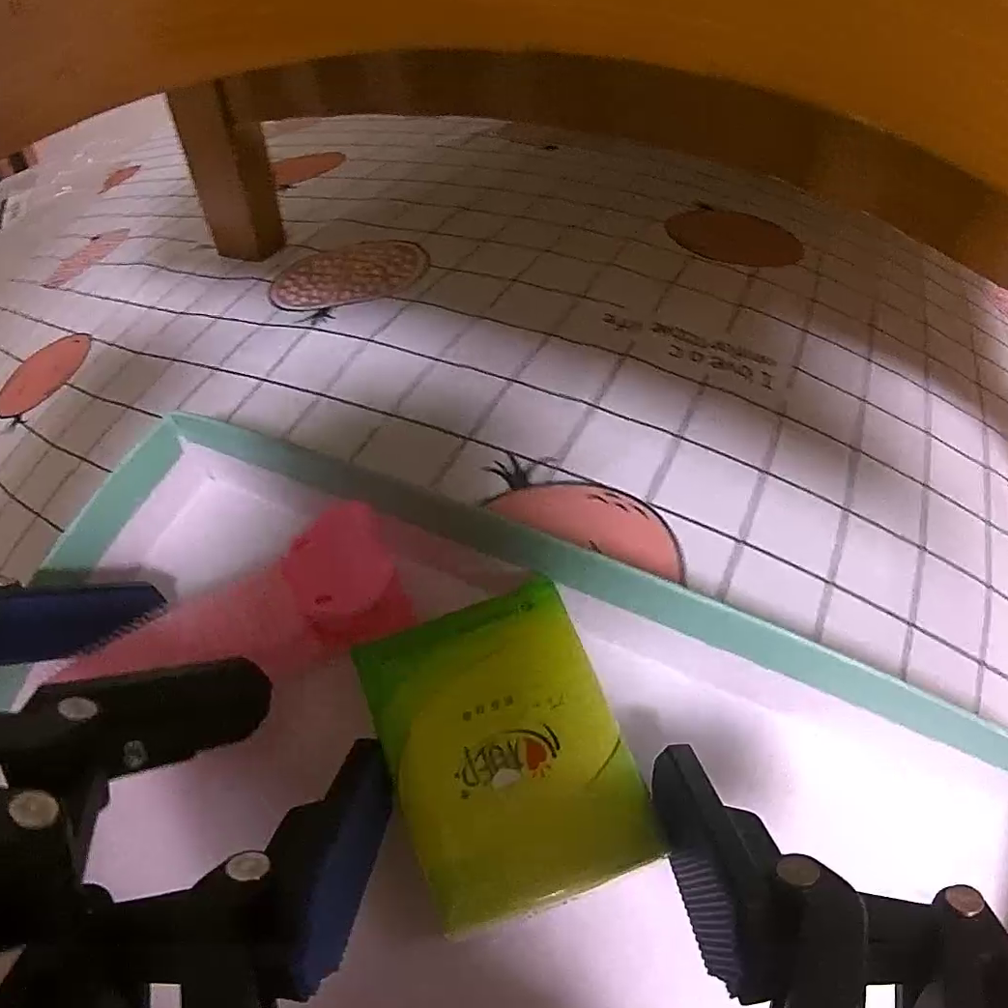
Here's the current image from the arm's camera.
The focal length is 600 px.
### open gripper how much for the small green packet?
44 millimeters

